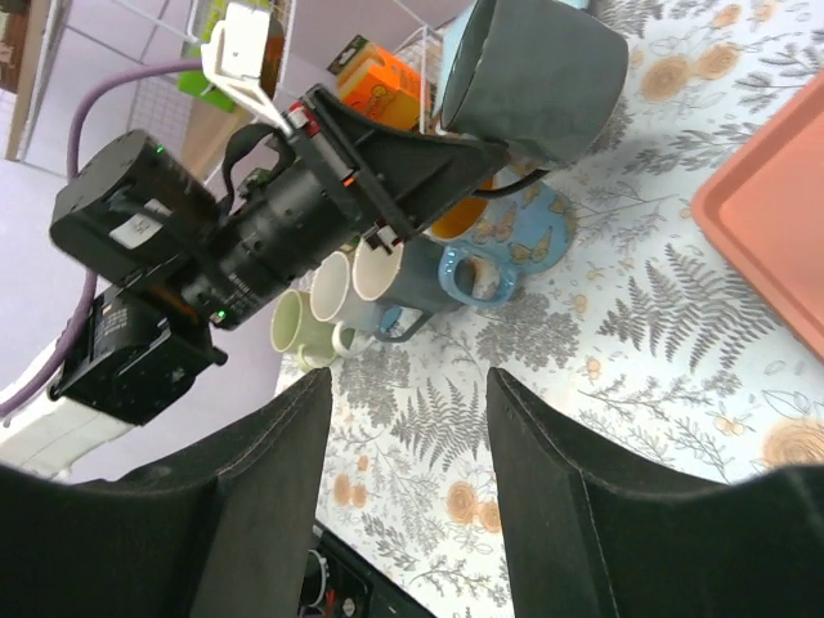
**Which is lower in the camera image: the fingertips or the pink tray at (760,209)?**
the fingertips

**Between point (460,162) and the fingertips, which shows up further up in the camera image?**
point (460,162)

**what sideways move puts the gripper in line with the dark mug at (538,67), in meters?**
0.068 m right

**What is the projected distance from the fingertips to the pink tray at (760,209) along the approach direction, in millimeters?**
188 mm

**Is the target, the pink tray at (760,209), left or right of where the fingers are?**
right

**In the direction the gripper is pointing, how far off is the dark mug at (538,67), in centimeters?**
19.2 cm

